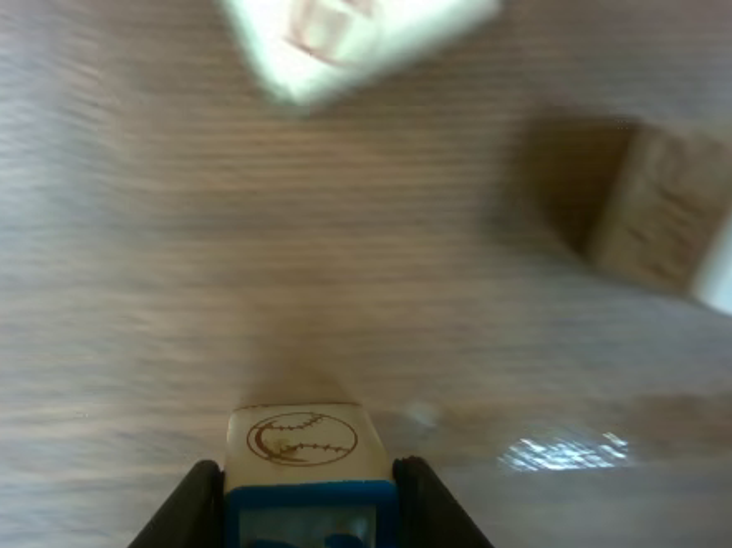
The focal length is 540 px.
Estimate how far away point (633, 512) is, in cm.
13.0
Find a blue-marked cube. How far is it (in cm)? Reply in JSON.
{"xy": [312, 495], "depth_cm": 8.1}
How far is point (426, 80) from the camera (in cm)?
9.9
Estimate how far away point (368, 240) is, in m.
0.106
